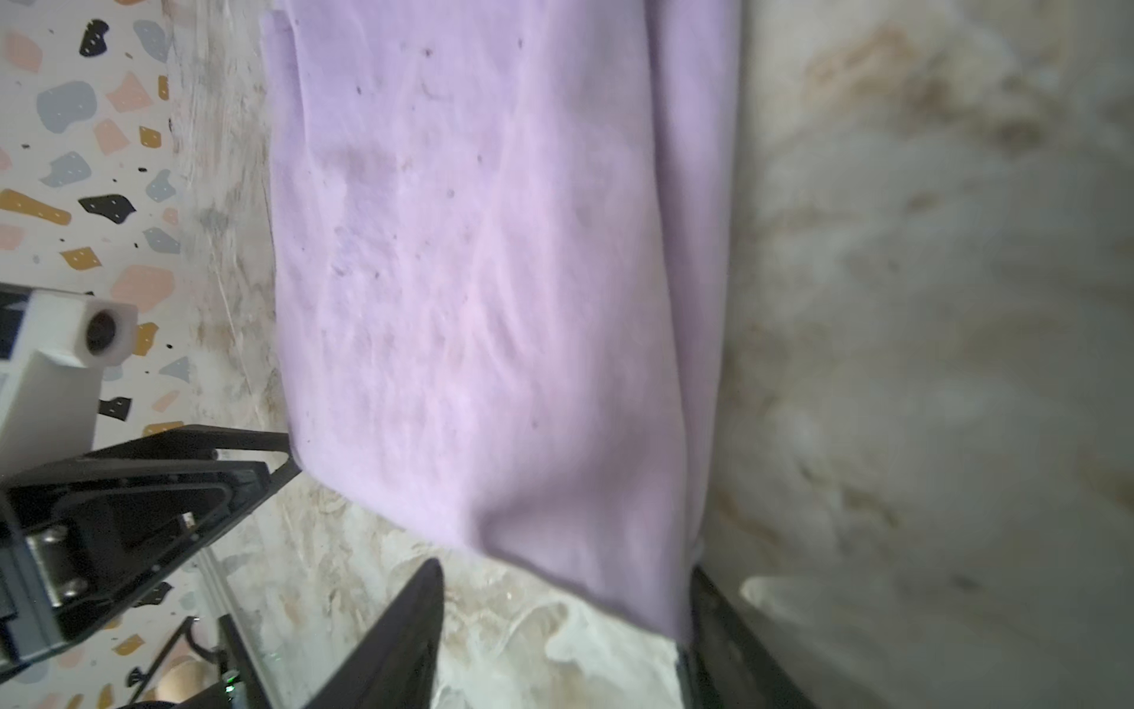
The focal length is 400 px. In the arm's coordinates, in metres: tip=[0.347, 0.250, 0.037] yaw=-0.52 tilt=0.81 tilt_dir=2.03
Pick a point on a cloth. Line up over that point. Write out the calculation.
Cloth: pixel (502, 143)
Going straight down, the gripper lands at: (602, 542)
Offset right in the image ≈ -0.010 m
Offset up in the image ≈ 0.094 m
Image right, in the arm's axes = (cos(yaw), sin(yaw)) = (cos(-0.52), sin(-0.52)) = (0.868, -0.497)
Image up, in the arm's axes = (-sin(yaw), cos(yaw)) = (0.497, 0.868)
Move = offset right × image right + offset up × image up = -0.010 × (0.868, -0.497) + 0.094 × (0.497, 0.868) = (0.038, 0.087) m
Target = tip + move = (0.347, 0.250) + (0.038, 0.087) = (0.385, 0.337) m
Length of the move = √(0.038² + 0.087²) = 0.095 m
Lined up to begin with (within 0.02 m)? 0.095 ≥ 0.02, so no
